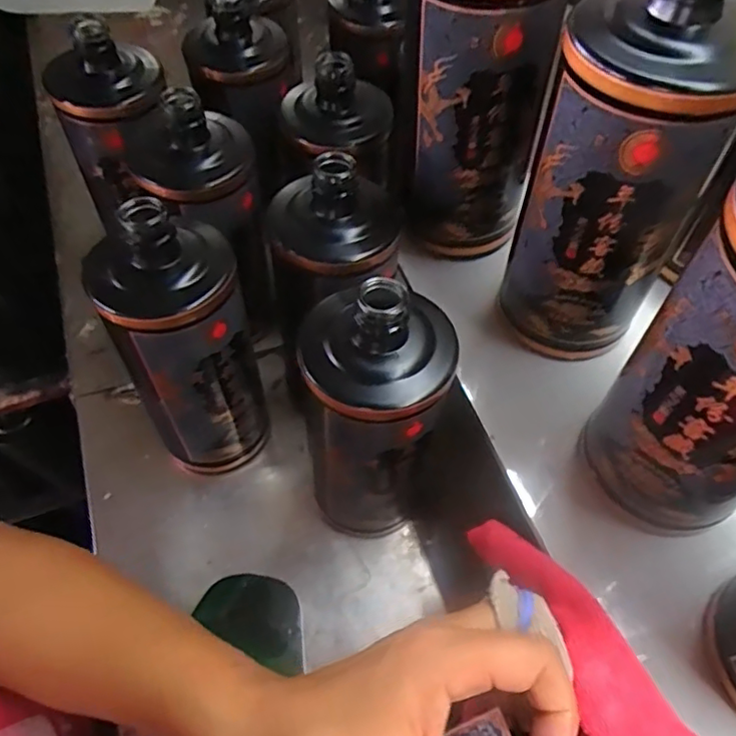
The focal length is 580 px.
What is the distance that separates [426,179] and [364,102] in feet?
0.306

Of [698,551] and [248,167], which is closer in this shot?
[698,551]

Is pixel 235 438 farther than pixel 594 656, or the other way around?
pixel 235 438

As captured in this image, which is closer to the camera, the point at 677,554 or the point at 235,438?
the point at 677,554

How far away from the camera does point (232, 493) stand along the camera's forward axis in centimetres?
41.9

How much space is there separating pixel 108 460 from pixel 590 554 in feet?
1.126

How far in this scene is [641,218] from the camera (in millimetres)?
257

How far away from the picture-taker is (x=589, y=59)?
23.3cm

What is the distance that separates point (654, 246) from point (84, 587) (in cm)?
31.3

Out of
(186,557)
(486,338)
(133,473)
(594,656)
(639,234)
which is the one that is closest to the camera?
(594,656)

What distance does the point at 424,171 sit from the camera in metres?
0.345

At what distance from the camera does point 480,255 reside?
1.285ft

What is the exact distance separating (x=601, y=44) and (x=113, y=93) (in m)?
0.333

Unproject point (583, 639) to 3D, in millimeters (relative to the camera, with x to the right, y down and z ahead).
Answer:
(89, 112, 232)

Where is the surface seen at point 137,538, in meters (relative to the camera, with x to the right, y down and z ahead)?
(-0.161, 0.120, 0.401)

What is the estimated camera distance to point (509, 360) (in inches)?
13.84

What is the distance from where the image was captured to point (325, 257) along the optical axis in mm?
329

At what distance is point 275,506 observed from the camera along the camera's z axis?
0.413 metres

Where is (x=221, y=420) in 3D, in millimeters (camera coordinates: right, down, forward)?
(-96, 35, 379)

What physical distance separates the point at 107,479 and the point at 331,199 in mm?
264

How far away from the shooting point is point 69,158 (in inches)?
26.18

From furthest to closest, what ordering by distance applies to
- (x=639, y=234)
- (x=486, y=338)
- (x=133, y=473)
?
(x=133, y=473) → (x=486, y=338) → (x=639, y=234)

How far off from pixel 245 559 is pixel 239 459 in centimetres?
7.5
